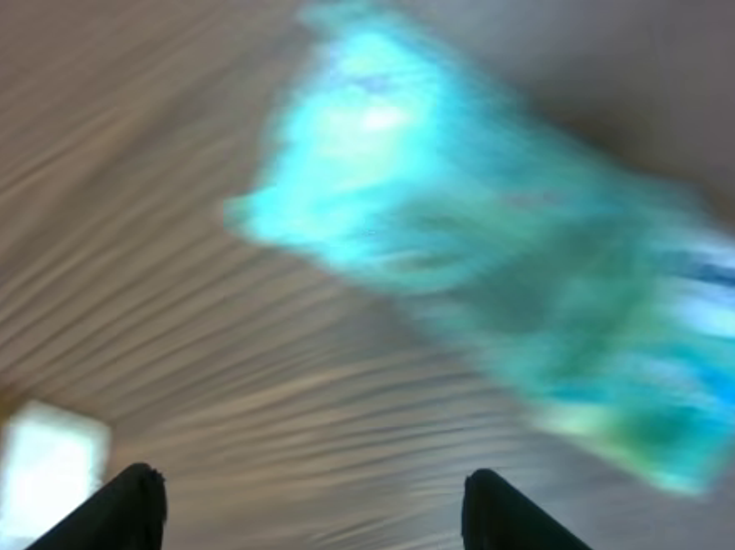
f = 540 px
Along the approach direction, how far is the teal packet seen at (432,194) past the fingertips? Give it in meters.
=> approx. 0.108 m
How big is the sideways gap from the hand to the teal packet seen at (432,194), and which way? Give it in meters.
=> 0.035 m to the right
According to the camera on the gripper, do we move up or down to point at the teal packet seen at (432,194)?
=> up
